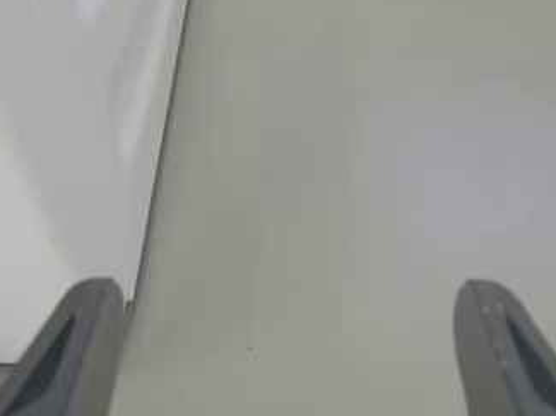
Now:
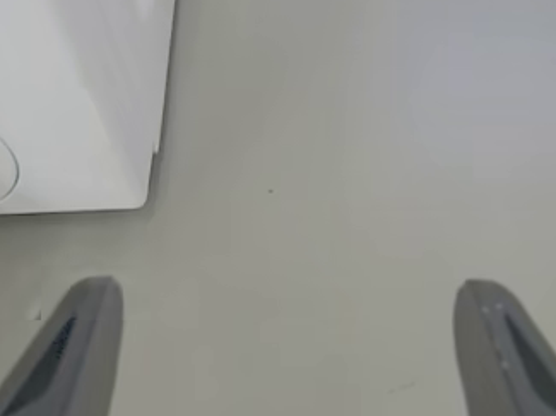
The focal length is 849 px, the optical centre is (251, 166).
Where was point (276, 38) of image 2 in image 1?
[262, 182]
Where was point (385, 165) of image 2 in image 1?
[371, 328]
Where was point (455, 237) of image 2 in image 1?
[445, 414]
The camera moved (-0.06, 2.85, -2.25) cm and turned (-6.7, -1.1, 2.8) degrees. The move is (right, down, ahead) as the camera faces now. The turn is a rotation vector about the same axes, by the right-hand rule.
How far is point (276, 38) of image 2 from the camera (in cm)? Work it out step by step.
In image 1: (262, 182)
Lens distortion: small
Without the rotation = (262, 182) rotated by (6.7, 1.1, -2.8) degrees = (277, 82)
Shift in y = 82 - 38 = 44 px
Pixels from centre = 82 - 166 = -84 px
Depth = (focal length * move down - pixels from centre * move ahead) / shift = (849 * 2.85 - (-84) * (-2.25)) / 44 = (2419.65 - 189) / 44 = 2230.65 / 44 = 50.7 cm
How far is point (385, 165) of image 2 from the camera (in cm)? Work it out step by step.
In image 1: (371, 328)
Lens distortion: small
Without the rotation = (371, 328) rotated by (6.7, 1.1, -2.8) degrees = (391, 221)
Shift in y = 221 - 165 = 56 px
Pixels from centre = 221 - 166 = 55 px
Depth = (focal length * move down - pixels from centre * move ahead) / shift = (849 * 2.85 - 55 * (-2.25)) / 56 = (2419.65 - (-123.75)) / 56 = 2543.4 / 56 = 45.4 cm
